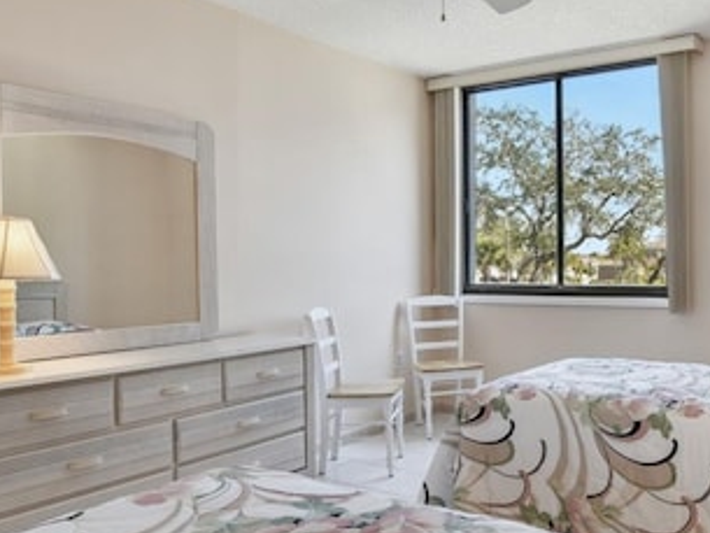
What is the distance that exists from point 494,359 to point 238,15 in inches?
104

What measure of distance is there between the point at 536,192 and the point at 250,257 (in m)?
1.96

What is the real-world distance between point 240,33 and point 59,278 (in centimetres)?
159

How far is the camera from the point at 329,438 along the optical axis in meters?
4.02

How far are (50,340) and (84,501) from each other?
70cm

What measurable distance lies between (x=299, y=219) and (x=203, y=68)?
955mm

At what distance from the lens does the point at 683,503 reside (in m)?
2.08

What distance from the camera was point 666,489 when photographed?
2.11 metres

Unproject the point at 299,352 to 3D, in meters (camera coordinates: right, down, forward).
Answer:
(-0.24, 0.42, 3.51)

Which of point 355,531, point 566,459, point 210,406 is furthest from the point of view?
point 210,406

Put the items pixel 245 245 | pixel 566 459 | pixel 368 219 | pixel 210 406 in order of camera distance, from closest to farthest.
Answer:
pixel 566 459 < pixel 210 406 < pixel 245 245 < pixel 368 219

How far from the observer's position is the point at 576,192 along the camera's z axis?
440cm

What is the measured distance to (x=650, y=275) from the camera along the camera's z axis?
4045 millimetres

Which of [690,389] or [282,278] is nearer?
[690,389]

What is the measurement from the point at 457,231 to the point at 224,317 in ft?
6.05

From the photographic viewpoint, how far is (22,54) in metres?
3.09

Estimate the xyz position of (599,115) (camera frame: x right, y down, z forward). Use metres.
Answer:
(1.60, -0.99, 4.30)

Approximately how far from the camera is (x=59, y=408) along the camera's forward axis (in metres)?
2.68

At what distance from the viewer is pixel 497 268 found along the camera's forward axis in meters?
4.83

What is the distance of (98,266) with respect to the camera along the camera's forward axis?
3.29 meters

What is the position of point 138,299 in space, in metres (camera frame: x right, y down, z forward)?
(-0.94, 0.15, 3.43)

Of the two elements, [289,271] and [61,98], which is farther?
[289,271]

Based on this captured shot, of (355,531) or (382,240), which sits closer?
(355,531)
